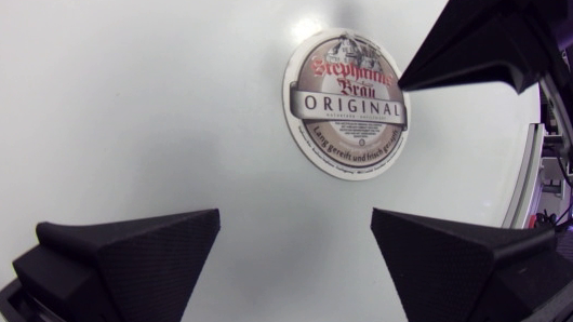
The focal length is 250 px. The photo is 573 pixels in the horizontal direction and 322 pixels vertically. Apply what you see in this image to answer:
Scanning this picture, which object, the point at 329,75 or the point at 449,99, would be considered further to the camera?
the point at 449,99

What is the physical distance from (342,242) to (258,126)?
0.090 metres

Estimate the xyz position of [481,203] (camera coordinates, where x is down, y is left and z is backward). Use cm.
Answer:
(5.4, -23.2, -22.2)

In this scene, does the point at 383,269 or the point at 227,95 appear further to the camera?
the point at 383,269

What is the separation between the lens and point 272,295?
13.6cm

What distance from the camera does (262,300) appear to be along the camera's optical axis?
134 millimetres

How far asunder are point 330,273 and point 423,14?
241mm

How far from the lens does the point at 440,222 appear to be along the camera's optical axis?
0.067m

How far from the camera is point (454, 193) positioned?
196 millimetres

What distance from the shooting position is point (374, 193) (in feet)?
0.519

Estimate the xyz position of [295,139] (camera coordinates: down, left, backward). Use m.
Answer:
(-0.012, -0.005, -0.137)

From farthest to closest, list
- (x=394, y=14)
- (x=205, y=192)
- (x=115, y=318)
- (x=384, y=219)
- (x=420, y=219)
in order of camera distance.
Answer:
(x=394, y=14), (x=205, y=192), (x=384, y=219), (x=420, y=219), (x=115, y=318)

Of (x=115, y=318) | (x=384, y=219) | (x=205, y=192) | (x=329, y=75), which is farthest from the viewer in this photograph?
(x=329, y=75)

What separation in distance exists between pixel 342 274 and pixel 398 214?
8.5 cm

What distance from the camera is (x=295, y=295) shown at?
0.463 ft

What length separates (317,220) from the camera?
144 mm

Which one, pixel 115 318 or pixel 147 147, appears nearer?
pixel 115 318

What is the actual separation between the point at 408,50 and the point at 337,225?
0.149 metres

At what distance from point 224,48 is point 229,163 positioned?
0.063 meters

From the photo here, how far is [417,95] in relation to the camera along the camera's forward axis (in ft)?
0.567

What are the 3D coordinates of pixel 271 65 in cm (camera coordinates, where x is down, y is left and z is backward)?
(-5.4, 0.8, -13.1)

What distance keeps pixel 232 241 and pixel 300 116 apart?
79 millimetres

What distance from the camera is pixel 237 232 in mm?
128
